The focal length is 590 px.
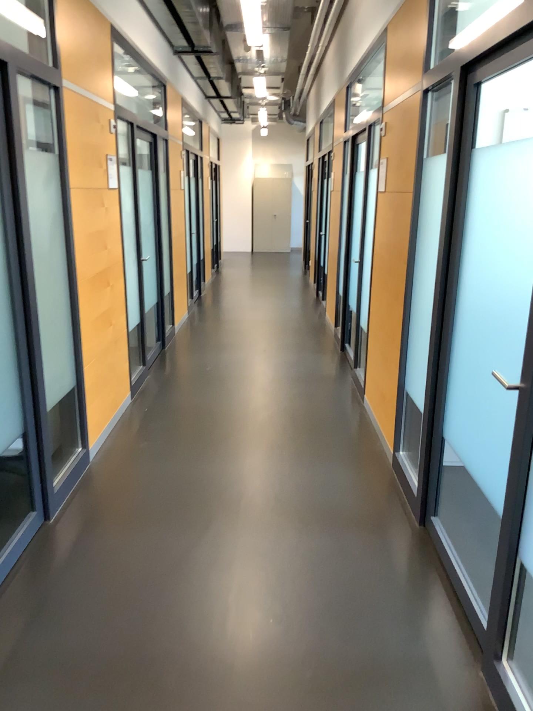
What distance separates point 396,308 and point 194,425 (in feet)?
5.34

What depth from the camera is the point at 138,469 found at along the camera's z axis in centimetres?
344

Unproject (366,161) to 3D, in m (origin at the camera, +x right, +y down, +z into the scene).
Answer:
(0.76, -1.40, 4.44)

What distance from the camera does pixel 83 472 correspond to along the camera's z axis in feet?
11.1

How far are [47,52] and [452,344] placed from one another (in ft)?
7.85

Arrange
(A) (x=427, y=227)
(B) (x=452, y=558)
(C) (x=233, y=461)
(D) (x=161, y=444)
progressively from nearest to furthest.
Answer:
(B) (x=452, y=558) → (A) (x=427, y=227) → (C) (x=233, y=461) → (D) (x=161, y=444)

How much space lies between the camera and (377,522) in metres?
2.92

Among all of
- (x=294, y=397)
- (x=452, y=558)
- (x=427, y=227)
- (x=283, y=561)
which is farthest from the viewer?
(x=294, y=397)

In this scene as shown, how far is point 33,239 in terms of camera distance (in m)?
2.74

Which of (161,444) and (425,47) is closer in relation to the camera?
(425,47)

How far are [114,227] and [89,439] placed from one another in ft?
4.66

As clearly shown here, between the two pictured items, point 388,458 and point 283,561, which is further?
point 388,458

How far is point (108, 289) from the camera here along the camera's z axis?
3.93 m

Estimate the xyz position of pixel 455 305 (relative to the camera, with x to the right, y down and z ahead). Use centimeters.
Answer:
(78, -17, 244)

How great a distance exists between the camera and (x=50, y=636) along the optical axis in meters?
2.15

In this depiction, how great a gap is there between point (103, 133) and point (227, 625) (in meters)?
3.00

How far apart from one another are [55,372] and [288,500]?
4.57ft

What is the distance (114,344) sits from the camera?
13.2ft

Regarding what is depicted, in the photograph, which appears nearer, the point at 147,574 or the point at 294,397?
the point at 147,574

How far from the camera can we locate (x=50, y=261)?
3.01 m

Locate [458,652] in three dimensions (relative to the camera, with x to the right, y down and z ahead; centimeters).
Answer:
(68, 108, 209)

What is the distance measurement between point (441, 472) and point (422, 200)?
150 centimetres

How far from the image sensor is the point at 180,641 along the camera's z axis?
2123 mm
